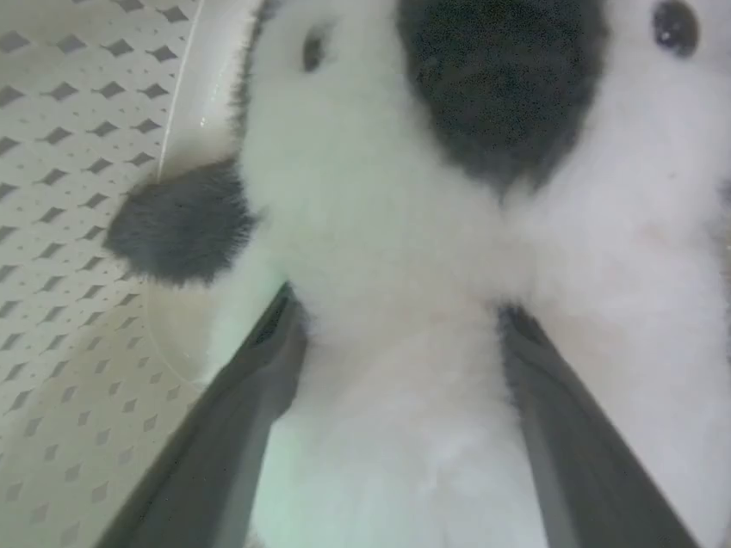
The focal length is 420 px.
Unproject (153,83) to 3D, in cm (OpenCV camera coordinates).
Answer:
(-6.4, -5.8, 13.1)

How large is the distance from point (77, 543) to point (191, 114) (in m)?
0.15

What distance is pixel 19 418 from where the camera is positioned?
0.484 ft

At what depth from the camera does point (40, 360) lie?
0.495ft

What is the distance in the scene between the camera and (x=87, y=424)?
16.7 centimetres

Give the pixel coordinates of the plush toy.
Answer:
(410, 178)

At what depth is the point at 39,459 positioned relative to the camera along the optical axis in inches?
5.94

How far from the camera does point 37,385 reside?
153 mm

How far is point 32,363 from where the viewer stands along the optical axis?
14.9cm

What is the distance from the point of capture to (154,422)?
18.9 cm

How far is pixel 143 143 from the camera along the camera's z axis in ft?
0.46

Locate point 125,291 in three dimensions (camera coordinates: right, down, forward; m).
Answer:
(-0.096, 0.007, 0.176)
